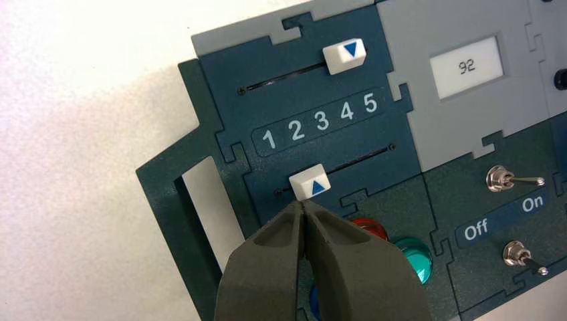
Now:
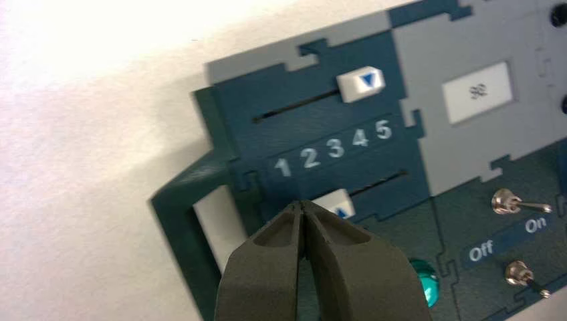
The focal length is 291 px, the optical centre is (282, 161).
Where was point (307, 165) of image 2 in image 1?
[294, 137]
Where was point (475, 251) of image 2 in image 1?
[469, 229]
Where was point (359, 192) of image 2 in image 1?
[347, 165]
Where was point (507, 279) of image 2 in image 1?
[505, 260]
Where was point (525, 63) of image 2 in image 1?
[515, 38]
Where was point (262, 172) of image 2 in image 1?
[248, 144]
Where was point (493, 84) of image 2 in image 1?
[482, 59]
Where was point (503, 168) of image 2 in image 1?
[496, 145]
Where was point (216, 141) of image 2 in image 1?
[202, 113]
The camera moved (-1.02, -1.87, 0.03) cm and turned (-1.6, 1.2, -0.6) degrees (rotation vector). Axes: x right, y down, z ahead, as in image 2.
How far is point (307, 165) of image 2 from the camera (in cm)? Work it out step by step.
Match in image 1: (294, 137)
Lens distortion: small
Corrected for the turn = (294, 137) rotated by (1.6, -1.2, 0.6) degrees = (288, 129)
Disparity in y = 129 - 165 = -36 px
Pixels from centre = 129 - 161 = -32 px
Depth = (focal length × move down - pixels from centre × move ahead) / disparity = (291 × (-1.87) - (-32) × 0.03) / (-36) = (-544.17 - (-0.96)) / (-36) = -543.21 / (-36) = 15.1 cm
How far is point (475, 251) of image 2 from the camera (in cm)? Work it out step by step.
Match in image 1: (469, 229)
Lens distortion: small
Corrected for the turn = (469, 229) rotated by (1.6, -1.2, 0.6) degrees = (459, 222)
Disparity in y = 222 - 251 = -29 px
Pixels from centre = 222 - 161 = 61 px
Depth = (focal length × move down - pixels from centre × move ahead) / disparity = (291 × (-1.87) - 61 × 0.03) / (-29) = (-544.17 - 1.83) / (-29) = -546 / (-29) = 18.8 cm
